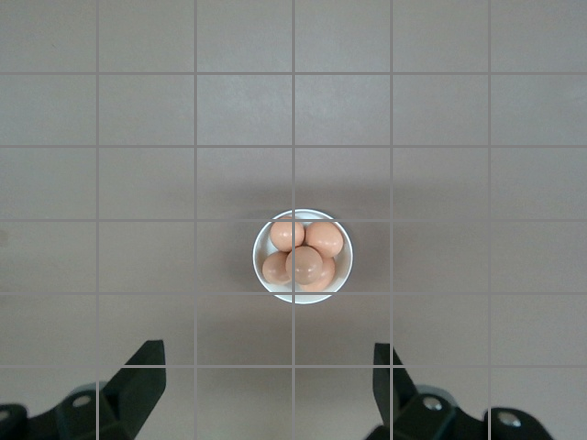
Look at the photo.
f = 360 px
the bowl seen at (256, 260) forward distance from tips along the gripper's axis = 26.4 centimeters.
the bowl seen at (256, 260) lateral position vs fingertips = 3.4 centimeters left.
